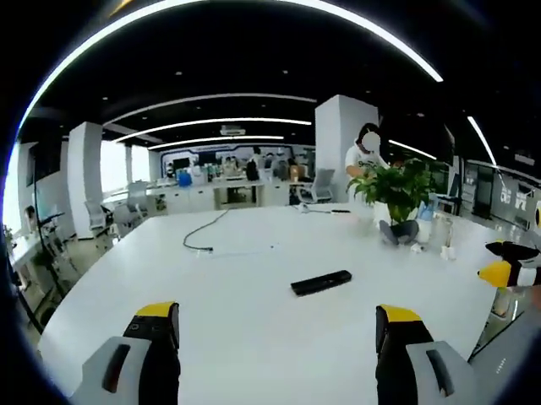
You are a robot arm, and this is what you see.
Input: quick q: the white table at 237,337 under 98 mm from the cam? Yes or no?
Output: No
Input: How far is the spot at 399,196 from me, looking through this camera? No need to be exact.
Output: 574 mm
Input: how about the black remote control at 321,283, is it farther than 700 mm from the camera
Yes or no?
Output: No
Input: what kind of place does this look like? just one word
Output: office
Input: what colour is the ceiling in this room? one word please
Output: black
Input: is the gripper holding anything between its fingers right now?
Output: no, it's empty
Input: Based on this photo, what's the distance between the white table at 237,337 and the surface at 380,325? No need to be exact.
Output: 251 mm
